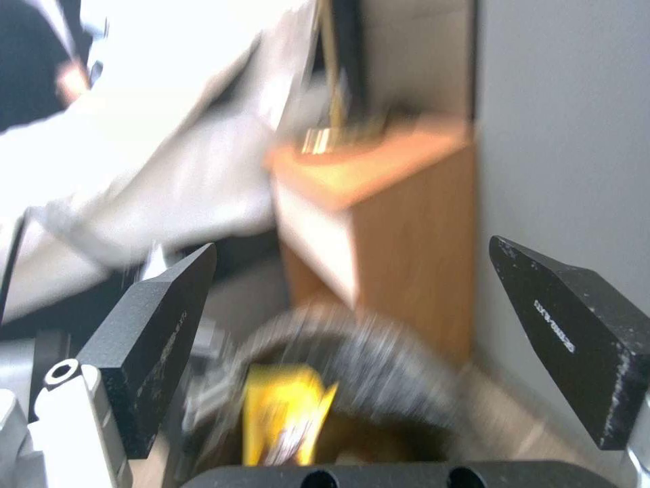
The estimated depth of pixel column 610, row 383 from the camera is 7.4 centimeters.
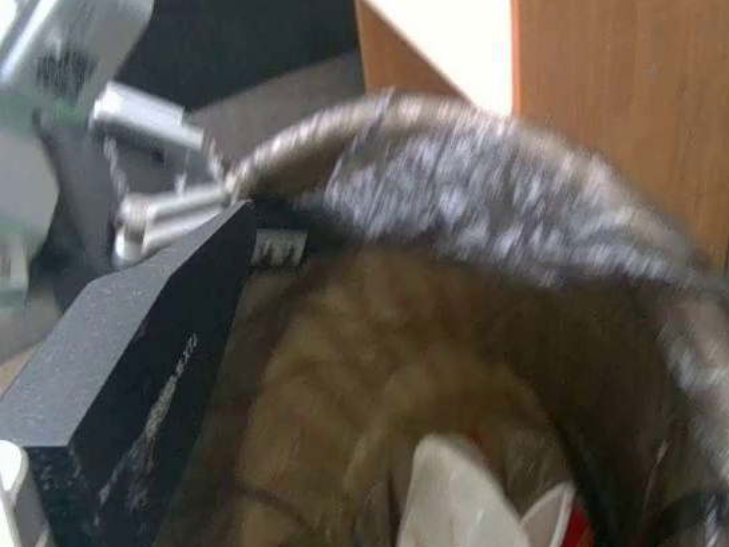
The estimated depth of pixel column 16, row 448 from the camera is 7.8 centimeters.
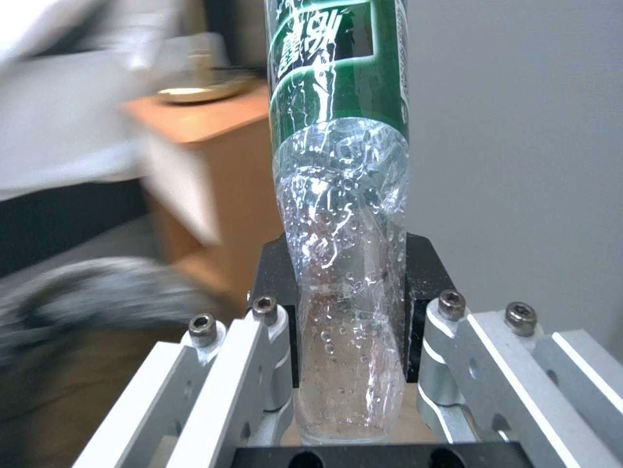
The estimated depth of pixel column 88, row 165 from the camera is 83.1 centimeters.
